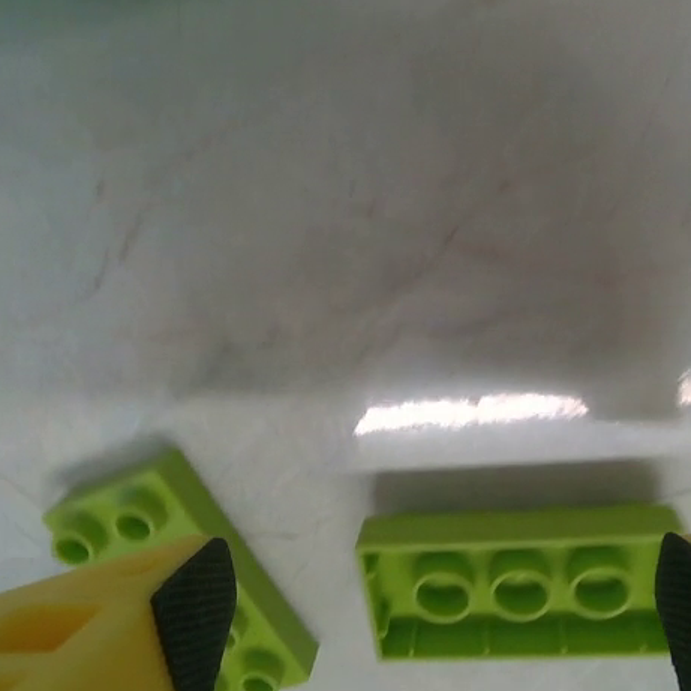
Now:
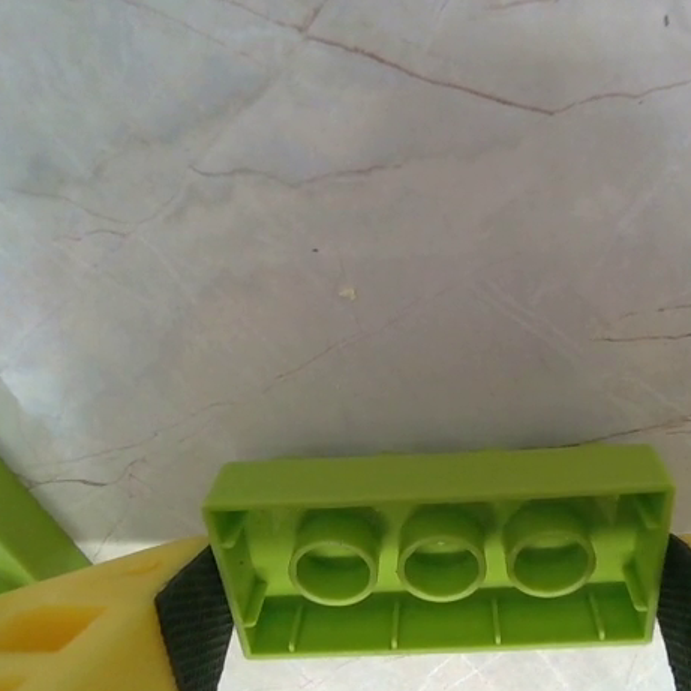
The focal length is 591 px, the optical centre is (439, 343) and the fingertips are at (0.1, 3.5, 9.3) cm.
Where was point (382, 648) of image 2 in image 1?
[478, 655]
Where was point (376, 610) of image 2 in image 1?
[473, 628]
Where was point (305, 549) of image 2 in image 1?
[422, 580]
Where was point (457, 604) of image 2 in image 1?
[533, 623]
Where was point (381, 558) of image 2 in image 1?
[476, 588]
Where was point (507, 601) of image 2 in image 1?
[572, 622]
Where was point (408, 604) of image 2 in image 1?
[497, 624]
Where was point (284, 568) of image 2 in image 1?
[406, 594]
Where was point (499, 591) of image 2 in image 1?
[565, 614]
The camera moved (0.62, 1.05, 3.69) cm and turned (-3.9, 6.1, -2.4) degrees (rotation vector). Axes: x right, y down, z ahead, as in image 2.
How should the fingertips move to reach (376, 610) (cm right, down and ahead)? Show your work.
Match in image 1: (473, 628)
Lens distortion: small
Without the rotation = (473, 628) rotated by (3.9, -6.1, 2.4) degrees = (399, 580)
Disparity in y = 580 - 610 = -30 px
Pixels from centre = 580 - 343 = 237 px
Depth = (focal length × move down - pixels from centre × move ahead) / disparity = (591 × 1.05 - 237 × 3.69) / (-30) = (620.55 - 874.53) / (-30) = -253.98 / (-30) = 8.5 cm
Right of the camera = (x - centre x) × depth / focal length = (376 - 439) × 8.5 / 591 = -0.9 cm
Down from the camera = (y - centre y) × depth / focal length = (610 - 343) × 8.5 / 591 = 3.8 cm
Offset = (right, down, depth) - fingertips = (-0.9, 3.8, 8.5) - (0.1, 3.5, 9.3) = (-1.0, 0.3, -0.8) cm
Is that point where the fingertips would close? yes
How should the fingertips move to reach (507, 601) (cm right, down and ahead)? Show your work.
Match in image 1: (572, 622)
Lens distortion: small
Without the rotation = (572, 622) rotated by (3.9, -6.1, 2.4) degrees = (494, 574)
Disparity in y = 574 - 601 = -27 px
Pixels from centre = 574 - 343 = 231 px
Depth = (focal length × move down - pixels from centre × move ahead) / disparity = (591 × 1.05 - 231 × 3.69) / (-27) = (620.55 - 852.39) / (-27) = -231.84 / (-27) = 8.6 cm
Right of the camera = (x - centre x) × depth / focal length = (507 - 439) × 8.6 / 591 = 1.0 cm
Down from the camera = (y - centre y) × depth / focal length = (601 - 343) × 8.6 / 591 = 3.8 cm
Offset = (right, down, depth) - fingertips = (1.0, 3.8, 8.6) - (0.1, 3.5, 9.3) = (0.9, 0.3, -0.7) cm
Is that point where the fingertips would close? yes
